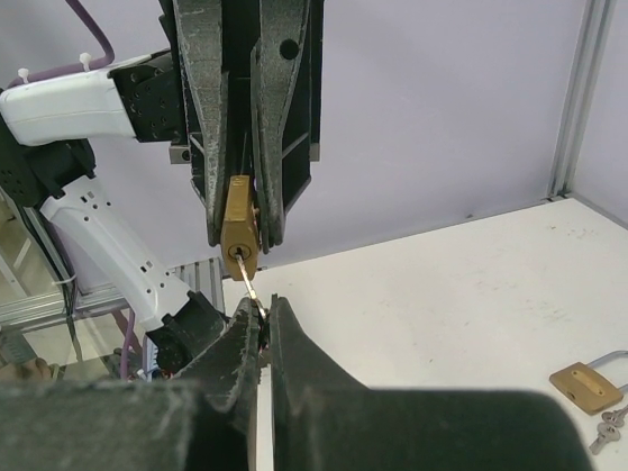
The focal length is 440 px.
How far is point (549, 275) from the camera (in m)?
0.682
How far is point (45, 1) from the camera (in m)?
0.611
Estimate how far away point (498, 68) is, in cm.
75.8
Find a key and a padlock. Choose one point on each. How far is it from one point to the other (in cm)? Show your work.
Key: at (609, 434), depth ≈ 46.8 cm
Padlock: at (579, 381), depth ≈ 51.1 cm
Gap across the image ≈ 4.5 cm
Depth gap = 51.1 - 46.8 = 4.3 cm
Distance = √(gap across the image² + depth gap²) = √(4.5² + 4.3²) = 6.2 cm
